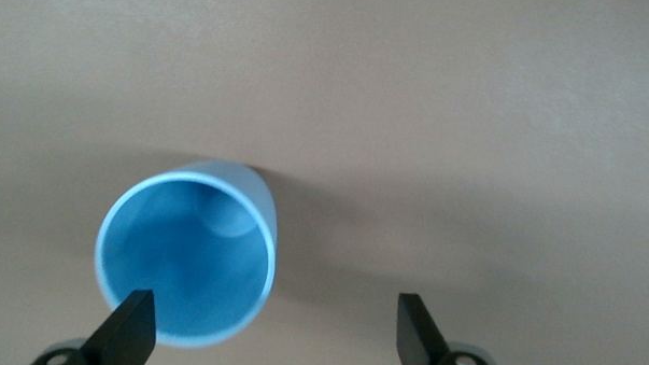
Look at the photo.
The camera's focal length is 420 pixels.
Does the end effector need a leftward or rightward shift to align with the light-blue cup? -> Left.
Is the light-blue cup beyond where the jaws end up after a 20 cm advance along their pointing direction? -> No.
